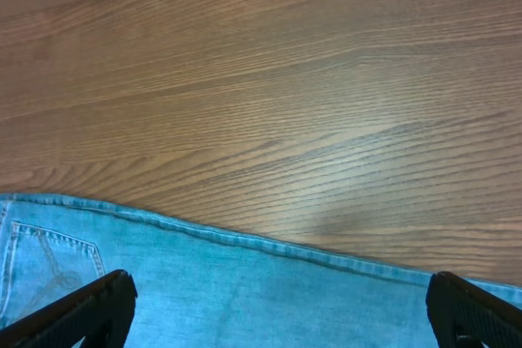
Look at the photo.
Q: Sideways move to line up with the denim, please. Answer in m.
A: 0.052 metres left, approximately.
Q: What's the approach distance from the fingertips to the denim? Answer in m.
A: About 0.218 metres, forward only.
